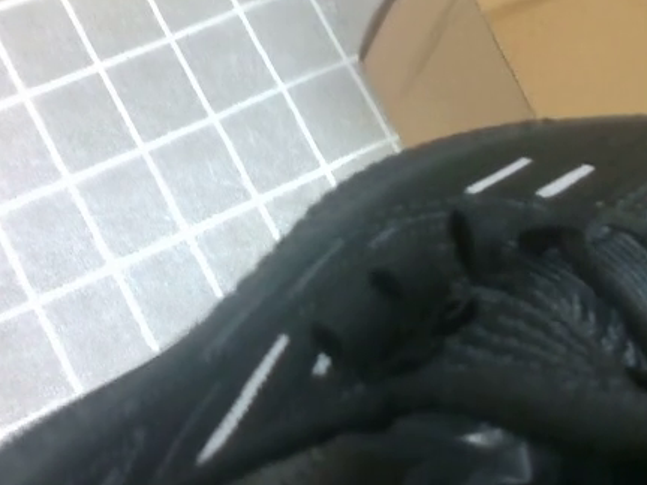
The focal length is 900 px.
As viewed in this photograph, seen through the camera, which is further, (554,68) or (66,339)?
(554,68)

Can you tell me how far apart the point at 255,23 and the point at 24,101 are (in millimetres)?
124

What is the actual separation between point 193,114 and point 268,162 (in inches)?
1.76

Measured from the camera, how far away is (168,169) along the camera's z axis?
1.464 feet

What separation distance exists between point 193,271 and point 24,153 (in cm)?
10.0

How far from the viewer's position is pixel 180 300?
42.9cm

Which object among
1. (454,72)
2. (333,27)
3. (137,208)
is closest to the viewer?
(454,72)

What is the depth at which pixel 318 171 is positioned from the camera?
0.460 metres

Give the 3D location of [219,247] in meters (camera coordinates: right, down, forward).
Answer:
(-0.051, 0.003, 0.440)

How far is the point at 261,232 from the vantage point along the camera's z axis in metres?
0.445

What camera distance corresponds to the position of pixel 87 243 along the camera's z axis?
0.428 m

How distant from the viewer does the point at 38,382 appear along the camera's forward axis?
40.6 centimetres

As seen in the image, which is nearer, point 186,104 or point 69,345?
point 69,345

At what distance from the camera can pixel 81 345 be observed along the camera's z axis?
414 mm

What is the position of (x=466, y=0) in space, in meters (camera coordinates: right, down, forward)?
(0.055, -0.093, 0.357)

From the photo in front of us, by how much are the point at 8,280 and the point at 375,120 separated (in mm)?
200

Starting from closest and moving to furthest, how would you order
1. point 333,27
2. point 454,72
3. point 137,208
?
point 454,72, point 137,208, point 333,27

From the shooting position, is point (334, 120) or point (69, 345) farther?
point (334, 120)

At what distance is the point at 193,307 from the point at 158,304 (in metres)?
0.017

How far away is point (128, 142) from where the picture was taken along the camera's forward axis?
446 millimetres

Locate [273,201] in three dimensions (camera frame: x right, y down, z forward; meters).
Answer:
(-0.025, -0.021, 0.452)

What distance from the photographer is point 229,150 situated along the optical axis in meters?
0.455
